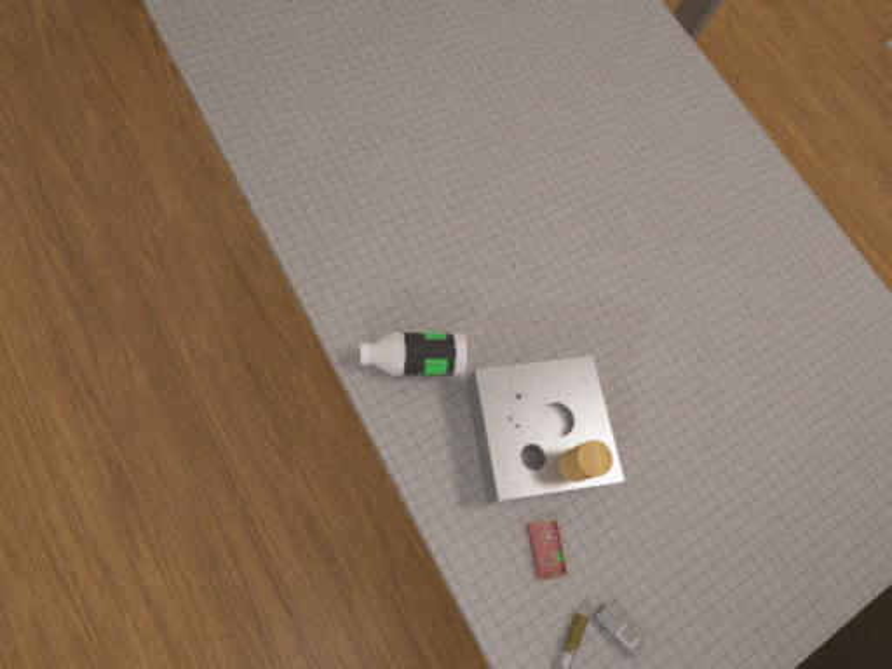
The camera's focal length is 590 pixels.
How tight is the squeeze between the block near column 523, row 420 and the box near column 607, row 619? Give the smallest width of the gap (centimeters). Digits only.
15
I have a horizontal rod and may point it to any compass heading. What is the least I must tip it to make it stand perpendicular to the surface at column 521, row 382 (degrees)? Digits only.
90
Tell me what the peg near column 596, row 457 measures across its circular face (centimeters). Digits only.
4
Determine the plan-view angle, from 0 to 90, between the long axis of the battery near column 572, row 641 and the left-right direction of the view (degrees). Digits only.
63
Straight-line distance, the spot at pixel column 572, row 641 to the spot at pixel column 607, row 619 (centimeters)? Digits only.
6
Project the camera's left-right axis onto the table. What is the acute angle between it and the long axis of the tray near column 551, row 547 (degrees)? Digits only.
82
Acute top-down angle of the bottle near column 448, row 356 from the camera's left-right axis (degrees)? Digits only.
3
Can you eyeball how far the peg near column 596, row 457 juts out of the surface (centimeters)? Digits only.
7
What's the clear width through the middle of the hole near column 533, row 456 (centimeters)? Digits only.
3
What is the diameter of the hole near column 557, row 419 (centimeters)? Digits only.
5
